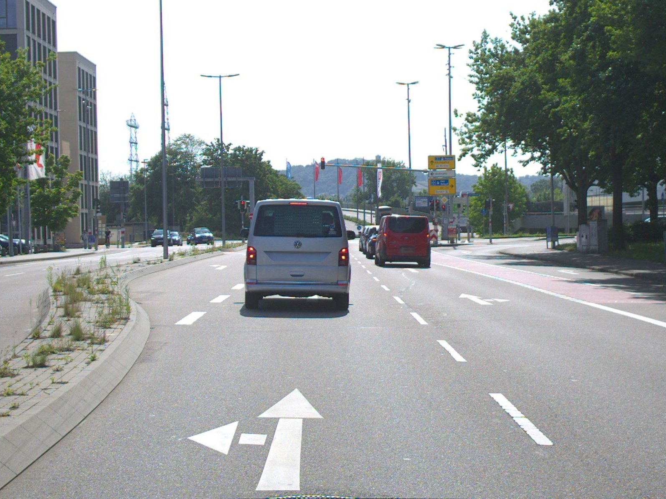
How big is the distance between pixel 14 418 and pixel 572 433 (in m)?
3.97

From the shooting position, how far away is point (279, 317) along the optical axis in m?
23.0

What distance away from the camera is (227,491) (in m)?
8.09

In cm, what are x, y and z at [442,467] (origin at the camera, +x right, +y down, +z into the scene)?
(69, 136, 894)

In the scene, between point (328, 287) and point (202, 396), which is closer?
point (202, 396)

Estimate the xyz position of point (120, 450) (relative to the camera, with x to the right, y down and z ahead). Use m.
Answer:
(-1.42, 1.34, 9.57)

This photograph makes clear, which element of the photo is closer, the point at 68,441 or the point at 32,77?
the point at 68,441

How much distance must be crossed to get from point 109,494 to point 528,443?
3.29 m

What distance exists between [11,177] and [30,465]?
190 feet

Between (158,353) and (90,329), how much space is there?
4.66ft

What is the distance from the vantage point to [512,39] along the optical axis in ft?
256

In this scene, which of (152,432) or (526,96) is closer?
(152,432)

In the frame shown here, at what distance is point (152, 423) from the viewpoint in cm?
1076

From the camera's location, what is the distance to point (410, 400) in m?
12.2

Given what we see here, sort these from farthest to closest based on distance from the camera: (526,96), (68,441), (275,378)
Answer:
(526,96) > (275,378) > (68,441)

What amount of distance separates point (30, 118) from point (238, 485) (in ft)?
197

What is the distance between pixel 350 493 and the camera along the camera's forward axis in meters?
8.12

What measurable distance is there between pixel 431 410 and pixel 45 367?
3760mm

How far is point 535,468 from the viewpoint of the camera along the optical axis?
8.89 m

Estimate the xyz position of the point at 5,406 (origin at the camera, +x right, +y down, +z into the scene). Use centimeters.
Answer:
(-239, 114, 1041)

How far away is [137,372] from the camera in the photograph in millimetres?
13986

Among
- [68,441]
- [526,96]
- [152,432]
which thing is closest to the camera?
[68,441]

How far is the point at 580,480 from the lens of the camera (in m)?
8.52
